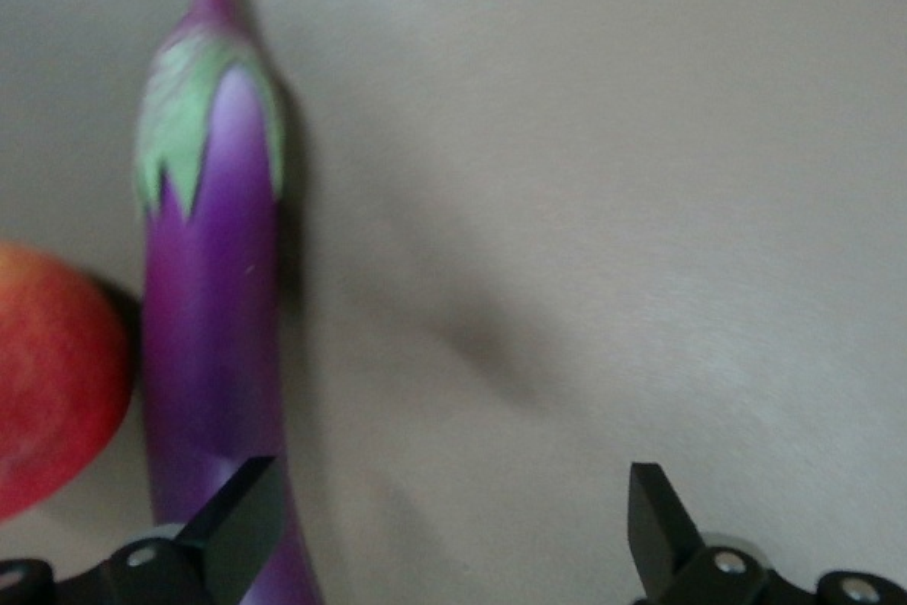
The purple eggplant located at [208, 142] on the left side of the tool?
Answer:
yes
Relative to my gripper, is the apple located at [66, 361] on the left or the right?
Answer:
left
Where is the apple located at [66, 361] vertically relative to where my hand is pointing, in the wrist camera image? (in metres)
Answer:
up 0.040
